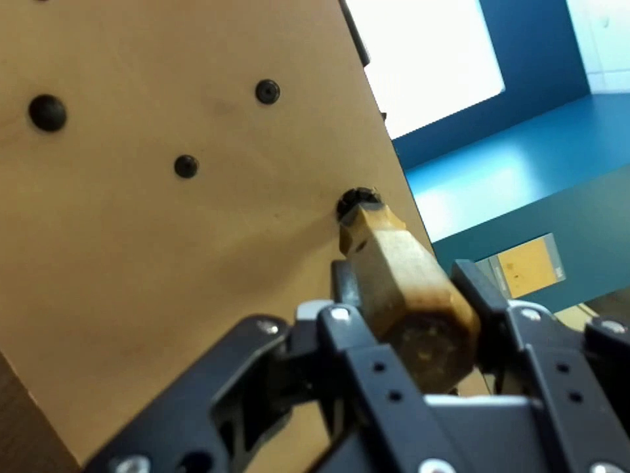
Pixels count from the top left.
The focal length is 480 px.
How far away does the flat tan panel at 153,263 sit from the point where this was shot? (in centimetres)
Approx. 31.5 centimetres
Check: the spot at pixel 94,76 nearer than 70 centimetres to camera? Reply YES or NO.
YES
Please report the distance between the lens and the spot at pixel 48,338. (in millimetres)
Approx. 331 millimetres
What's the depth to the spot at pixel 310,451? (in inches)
Approx. 14.3 inches
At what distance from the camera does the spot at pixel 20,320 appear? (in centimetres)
Approx. 32.7 centimetres
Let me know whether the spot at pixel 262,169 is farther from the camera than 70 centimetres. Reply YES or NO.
NO
